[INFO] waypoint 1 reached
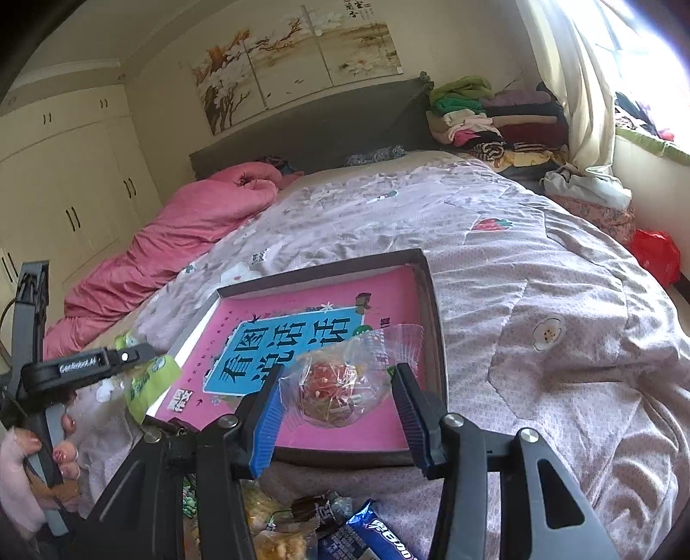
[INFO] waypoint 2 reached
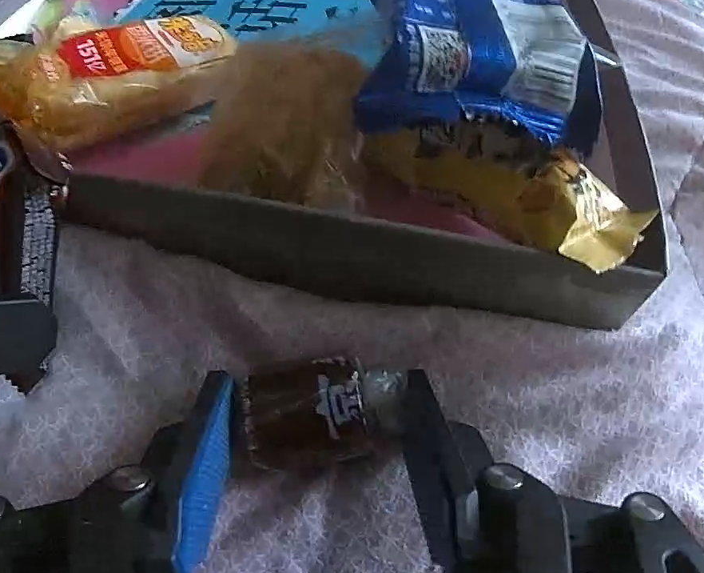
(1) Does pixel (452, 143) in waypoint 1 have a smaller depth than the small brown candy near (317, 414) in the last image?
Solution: nope
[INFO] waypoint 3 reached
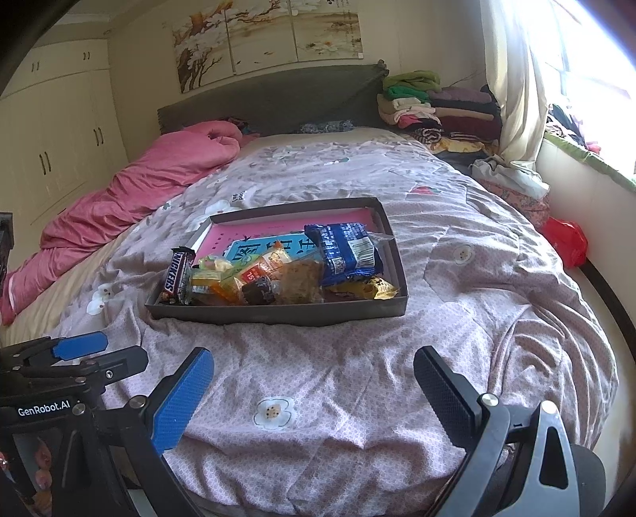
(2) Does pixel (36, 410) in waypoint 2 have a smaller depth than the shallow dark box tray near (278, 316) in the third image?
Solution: yep
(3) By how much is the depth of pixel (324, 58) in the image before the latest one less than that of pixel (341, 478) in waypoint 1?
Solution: 20 millimeters
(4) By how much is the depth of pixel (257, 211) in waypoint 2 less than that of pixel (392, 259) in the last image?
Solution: 159 millimeters
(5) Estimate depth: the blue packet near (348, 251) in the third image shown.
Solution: 221 millimeters
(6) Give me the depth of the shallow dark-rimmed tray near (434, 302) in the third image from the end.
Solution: 213 millimeters
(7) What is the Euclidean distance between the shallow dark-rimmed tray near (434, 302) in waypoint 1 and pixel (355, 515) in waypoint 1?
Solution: 172 millimeters
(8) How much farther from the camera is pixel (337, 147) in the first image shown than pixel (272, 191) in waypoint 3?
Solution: 1189 millimeters
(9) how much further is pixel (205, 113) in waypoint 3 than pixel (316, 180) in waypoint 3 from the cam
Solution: 1103 millimeters
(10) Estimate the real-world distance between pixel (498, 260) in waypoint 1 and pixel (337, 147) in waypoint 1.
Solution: 1860 millimeters
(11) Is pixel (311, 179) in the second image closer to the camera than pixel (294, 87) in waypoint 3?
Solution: yep
